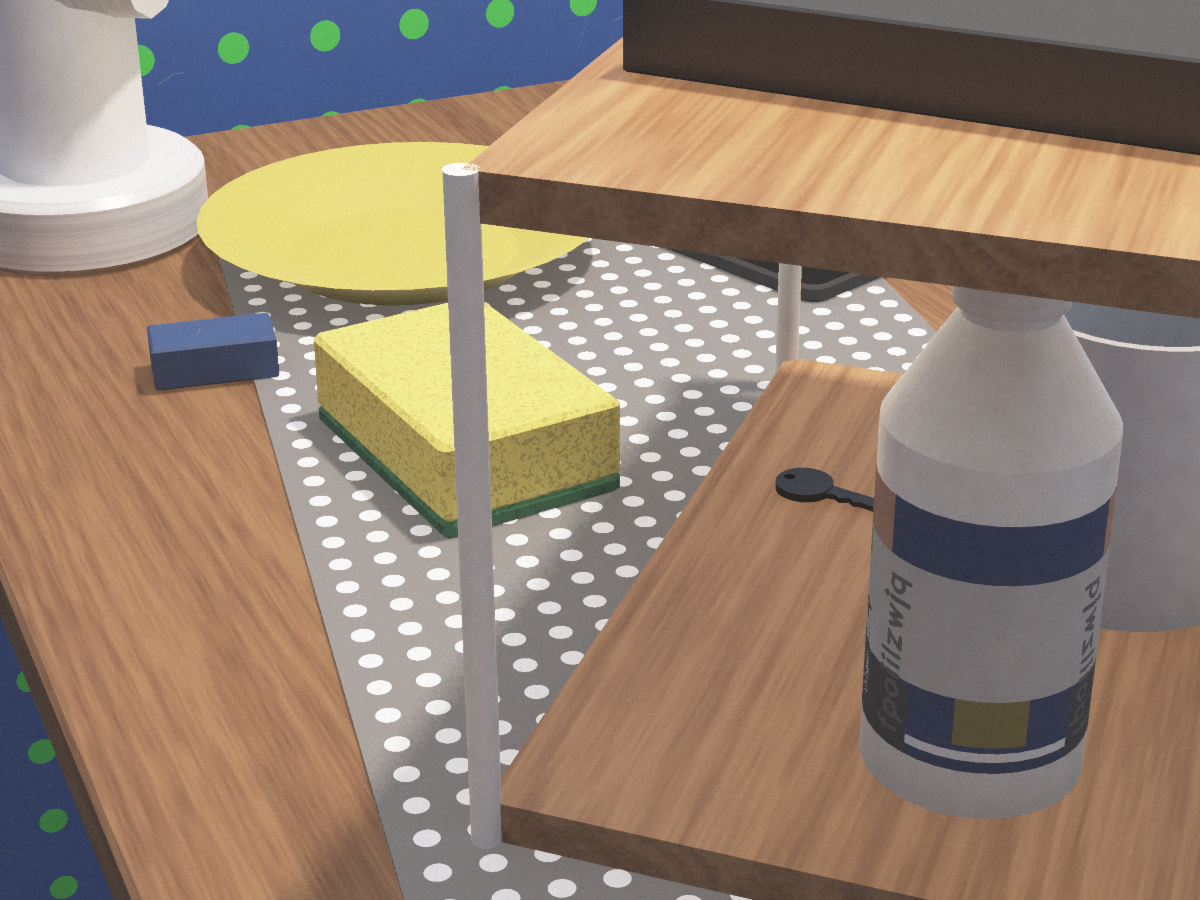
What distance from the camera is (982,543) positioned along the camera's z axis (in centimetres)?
53.4

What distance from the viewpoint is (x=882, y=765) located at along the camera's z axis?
58.4 centimetres

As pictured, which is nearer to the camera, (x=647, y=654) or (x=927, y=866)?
(x=927, y=866)

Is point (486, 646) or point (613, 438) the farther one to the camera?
point (613, 438)

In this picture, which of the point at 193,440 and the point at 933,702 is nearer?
the point at 933,702

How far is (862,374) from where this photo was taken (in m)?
0.82

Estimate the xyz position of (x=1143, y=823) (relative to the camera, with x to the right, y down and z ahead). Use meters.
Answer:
(0.147, 0.101, 0.571)

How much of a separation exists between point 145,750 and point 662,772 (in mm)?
157

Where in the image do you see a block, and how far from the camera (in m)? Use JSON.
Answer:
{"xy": [213, 351], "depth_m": 0.839}

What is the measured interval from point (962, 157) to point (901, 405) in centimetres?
7.2

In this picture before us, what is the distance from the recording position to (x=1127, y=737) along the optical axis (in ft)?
1.99

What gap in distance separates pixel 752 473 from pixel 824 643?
112 mm

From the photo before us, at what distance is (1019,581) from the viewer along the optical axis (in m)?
0.54

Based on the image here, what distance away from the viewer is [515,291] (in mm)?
927

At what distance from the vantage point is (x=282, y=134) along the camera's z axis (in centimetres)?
111.8

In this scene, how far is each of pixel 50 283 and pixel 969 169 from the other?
55.7cm

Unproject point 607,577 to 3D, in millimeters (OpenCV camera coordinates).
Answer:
(3, 43, 712)

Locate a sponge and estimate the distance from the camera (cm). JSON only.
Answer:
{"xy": [411, 415], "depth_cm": 73.9}

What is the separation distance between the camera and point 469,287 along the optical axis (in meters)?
0.51
